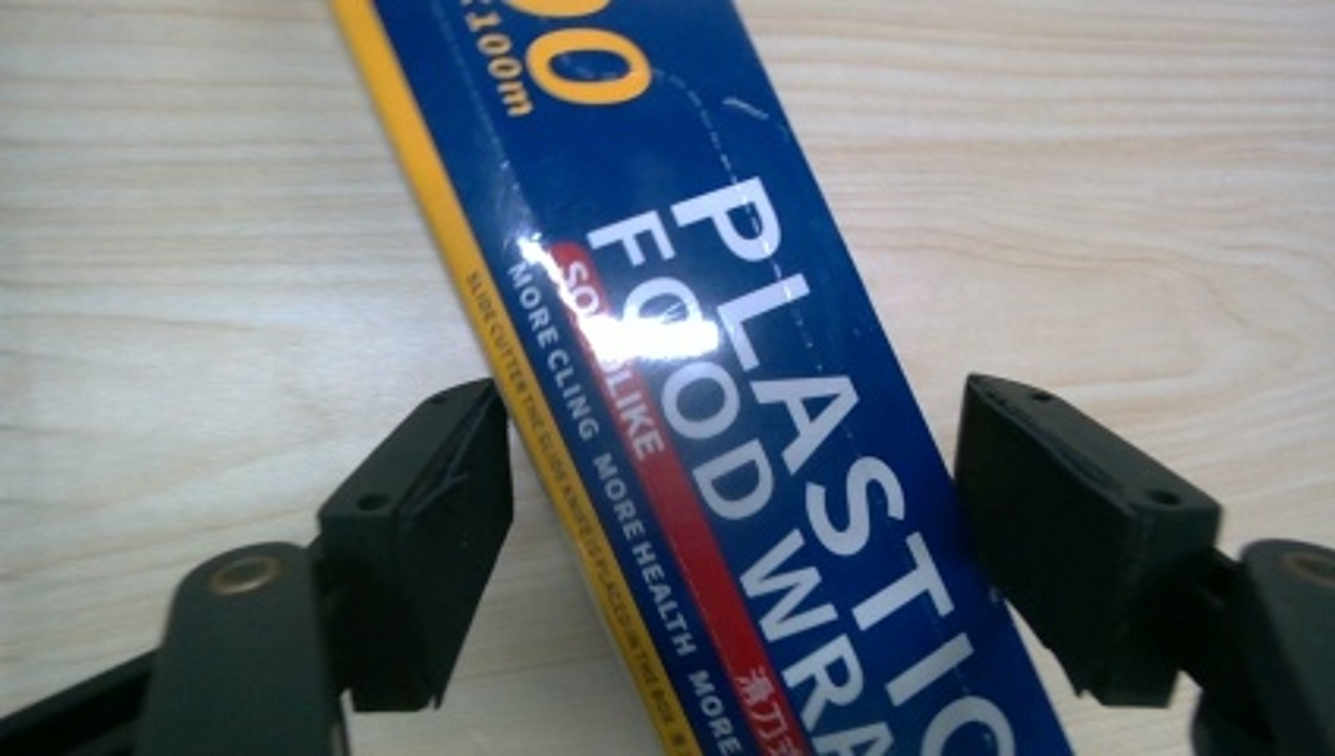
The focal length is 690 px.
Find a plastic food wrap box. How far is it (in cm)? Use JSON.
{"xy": [716, 414], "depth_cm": 9.0}
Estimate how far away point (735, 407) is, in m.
0.091
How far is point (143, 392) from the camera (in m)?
0.122
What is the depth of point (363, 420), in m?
0.129
